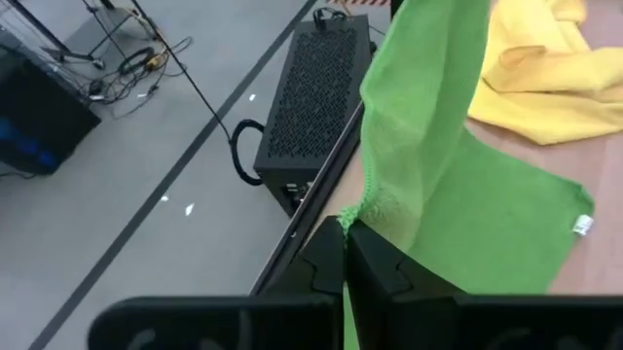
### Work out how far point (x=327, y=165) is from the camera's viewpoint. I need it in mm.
about 385 millimeters

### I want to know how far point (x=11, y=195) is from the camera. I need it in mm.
about 1825 millimeters

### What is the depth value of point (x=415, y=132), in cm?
about 14.2 centimeters

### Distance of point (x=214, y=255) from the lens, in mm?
about 1326 millimeters

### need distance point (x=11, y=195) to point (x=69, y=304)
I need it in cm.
about 94.8 centimeters

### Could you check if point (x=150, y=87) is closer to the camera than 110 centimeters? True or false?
false

